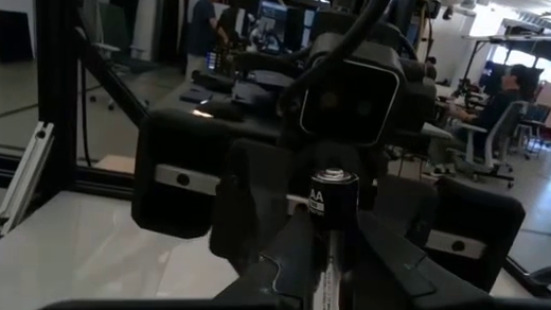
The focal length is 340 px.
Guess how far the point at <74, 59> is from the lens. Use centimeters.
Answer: 48.5 cm
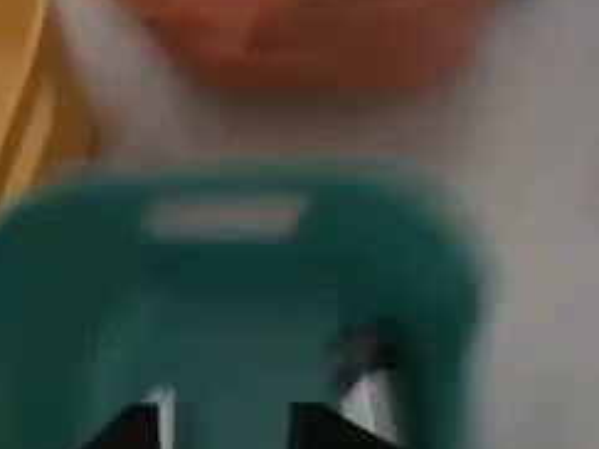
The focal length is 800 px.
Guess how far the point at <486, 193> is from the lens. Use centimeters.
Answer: 21.2 cm
